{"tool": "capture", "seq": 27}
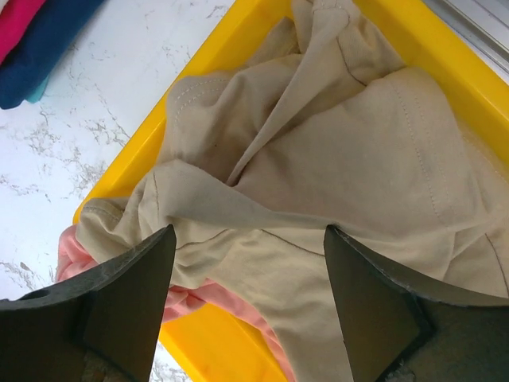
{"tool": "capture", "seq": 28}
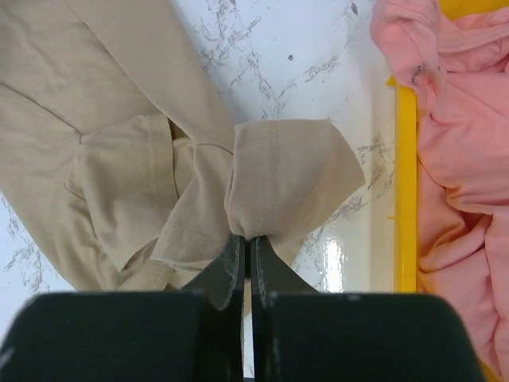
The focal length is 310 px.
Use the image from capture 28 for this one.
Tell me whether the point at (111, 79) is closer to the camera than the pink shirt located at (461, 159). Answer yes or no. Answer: no
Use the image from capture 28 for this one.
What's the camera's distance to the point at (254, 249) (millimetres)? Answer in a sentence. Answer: That's 113 mm.
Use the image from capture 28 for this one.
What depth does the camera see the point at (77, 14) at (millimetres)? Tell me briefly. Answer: Approximately 357 mm.
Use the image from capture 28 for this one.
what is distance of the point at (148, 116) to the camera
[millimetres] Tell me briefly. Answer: 306 mm or so.
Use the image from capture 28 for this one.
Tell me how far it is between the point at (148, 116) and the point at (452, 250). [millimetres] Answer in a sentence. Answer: The distance is about 293 mm.
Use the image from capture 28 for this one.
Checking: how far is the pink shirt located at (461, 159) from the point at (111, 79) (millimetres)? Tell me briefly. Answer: approx 354 mm
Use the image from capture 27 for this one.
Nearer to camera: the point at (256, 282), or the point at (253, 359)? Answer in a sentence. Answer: It's the point at (256, 282).
